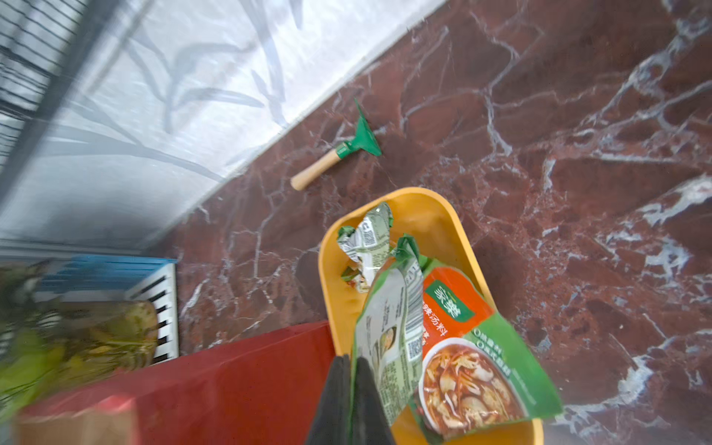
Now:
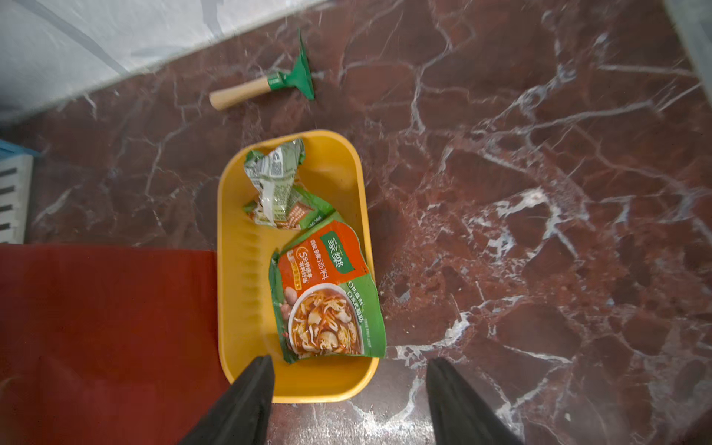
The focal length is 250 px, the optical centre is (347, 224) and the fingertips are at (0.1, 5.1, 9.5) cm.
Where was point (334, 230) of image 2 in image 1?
[438, 278]
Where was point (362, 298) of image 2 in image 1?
[499, 344]
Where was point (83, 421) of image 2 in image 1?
out of view
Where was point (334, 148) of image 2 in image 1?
[418, 200]
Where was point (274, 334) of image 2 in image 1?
[407, 414]
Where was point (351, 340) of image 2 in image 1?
[504, 402]
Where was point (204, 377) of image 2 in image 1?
out of view
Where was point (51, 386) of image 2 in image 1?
out of view
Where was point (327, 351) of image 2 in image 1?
[477, 423]
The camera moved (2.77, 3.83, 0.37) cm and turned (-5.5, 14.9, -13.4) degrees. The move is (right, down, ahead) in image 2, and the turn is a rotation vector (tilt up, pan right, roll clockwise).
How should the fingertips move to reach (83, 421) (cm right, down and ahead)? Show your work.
In image 1: out of view, so can't triangulate
Depth by eye ≈ 14.5 cm
Right of the camera ≈ -15.4 cm
Down from the camera ≈ 10.7 cm
Offset = (right, down, depth) − fingertips = (-15.4, 10.7, 14.5) − (0.1, 5.1, 9.5) = (-15.5, 5.6, 5.0) cm
Is that point where the fingertips would close? no
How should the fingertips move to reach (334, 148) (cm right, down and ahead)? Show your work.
In image 1: (418, 200)
Lens distortion: small, but non-square pixels can throw off triangulation
Depth by eye ≈ 28.0 cm
Right of the camera ≈ -1.5 cm
Down from the camera ≈ -7.9 cm
Offset = (right, down, depth) − fingertips = (-1.5, -7.9, 28.0) − (0.1, 5.1, 9.5) = (-1.6, -13.0, 18.5) cm
Is that point where the fingertips would close? no
